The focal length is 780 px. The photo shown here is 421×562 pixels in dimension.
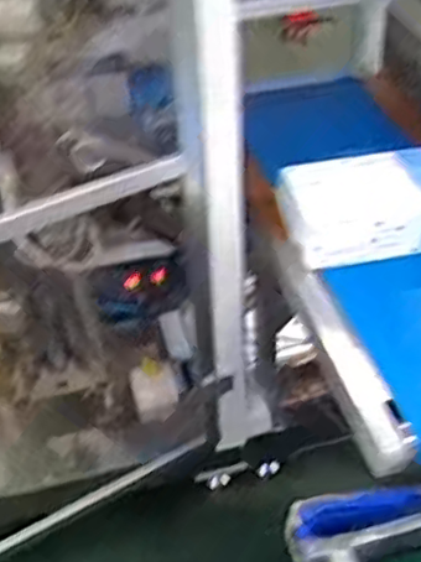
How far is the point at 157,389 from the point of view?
64.05 inches

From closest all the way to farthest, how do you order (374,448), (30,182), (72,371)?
(374,448) < (30,182) < (72,371)

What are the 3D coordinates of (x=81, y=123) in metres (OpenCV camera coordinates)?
(-0.197, -0.240, 1.237)

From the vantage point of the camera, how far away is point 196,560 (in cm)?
160.8

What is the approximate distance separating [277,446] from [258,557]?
23.8 centimetres

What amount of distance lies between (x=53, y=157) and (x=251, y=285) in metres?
0.548

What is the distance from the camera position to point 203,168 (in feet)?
3.792

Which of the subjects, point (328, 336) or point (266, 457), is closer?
point (328, 336)

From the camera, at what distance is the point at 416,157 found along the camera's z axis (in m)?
1.205

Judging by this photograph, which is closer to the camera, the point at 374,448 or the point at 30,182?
the point at 374,448

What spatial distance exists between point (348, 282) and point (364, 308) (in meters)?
0.046

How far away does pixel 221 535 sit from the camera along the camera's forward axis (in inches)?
64.24

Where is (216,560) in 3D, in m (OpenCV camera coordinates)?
(0.011, 0.588, 1.610)

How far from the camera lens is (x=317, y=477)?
5.465 feet

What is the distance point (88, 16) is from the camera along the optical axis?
1.364 m

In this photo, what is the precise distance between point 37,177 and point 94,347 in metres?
0.424

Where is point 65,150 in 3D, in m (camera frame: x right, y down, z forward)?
(-0.218, -0.195, 1.213)

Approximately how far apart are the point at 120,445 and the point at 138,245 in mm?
484

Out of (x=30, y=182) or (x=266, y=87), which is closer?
(x=30, y=182)

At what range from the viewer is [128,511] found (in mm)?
1615

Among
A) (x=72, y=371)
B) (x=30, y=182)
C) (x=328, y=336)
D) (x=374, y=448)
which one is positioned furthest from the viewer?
(x=72, y=371)

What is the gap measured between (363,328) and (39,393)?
2.385 feet

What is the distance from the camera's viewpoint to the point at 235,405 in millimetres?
1472
